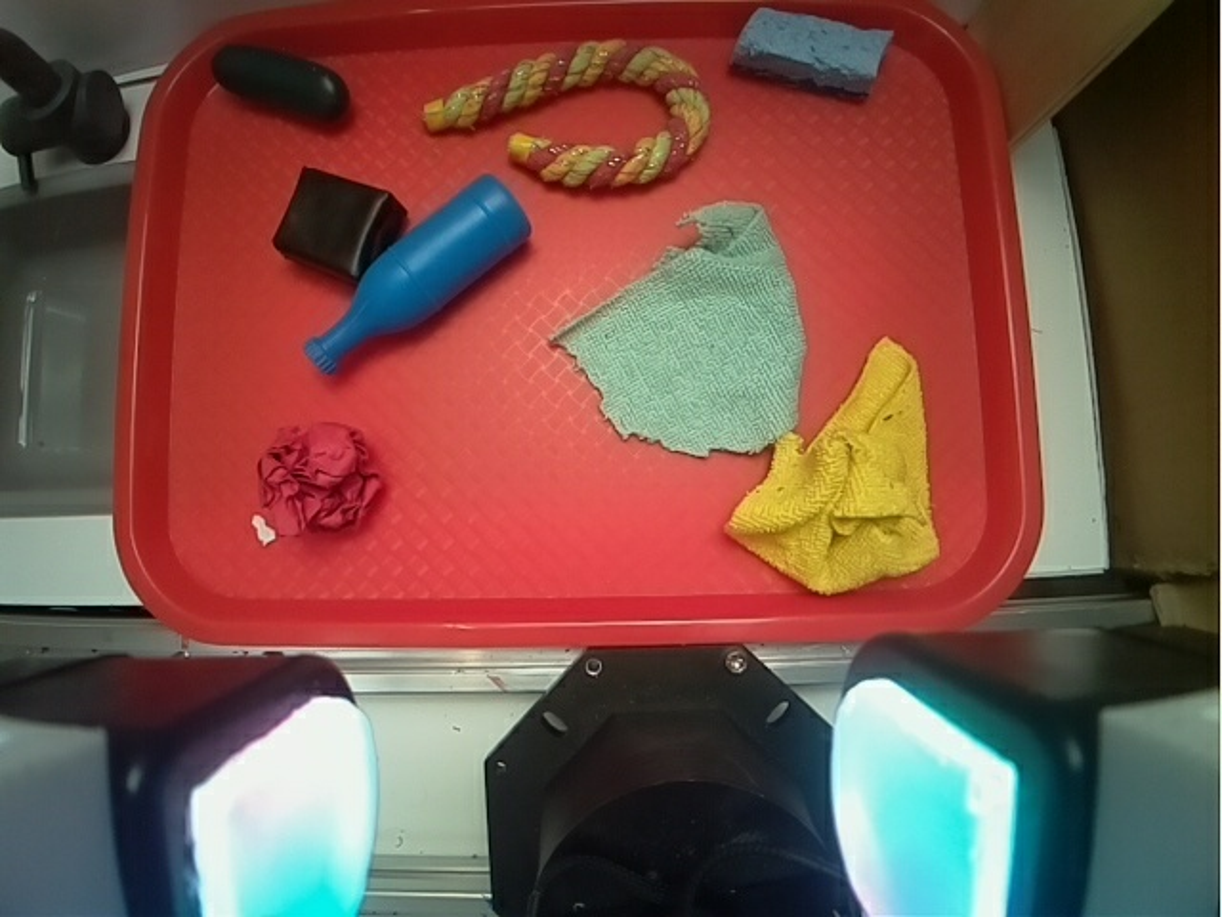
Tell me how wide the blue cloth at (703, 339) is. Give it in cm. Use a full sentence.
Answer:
Side to side, the width of the blue cloth at (703, 339) is about 10.1 centimeters.
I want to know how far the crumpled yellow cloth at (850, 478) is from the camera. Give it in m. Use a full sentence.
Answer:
The crumpled yellow cloth at (850, 478) is at a depth of 0.244 meters.
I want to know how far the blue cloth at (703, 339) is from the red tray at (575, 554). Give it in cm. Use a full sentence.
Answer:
The segment joining the blue cloth at (703, 339) and the red tray at (575, 554) has a length of 10.9 centimeters.
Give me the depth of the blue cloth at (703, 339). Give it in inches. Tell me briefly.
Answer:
The depth of the blue cloth at (703, 339) is 10.7 inches.
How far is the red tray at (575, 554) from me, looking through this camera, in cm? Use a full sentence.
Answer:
Seen from the camera, the red tray at (575, 554) lies at a depth of 27.6 centimeters.
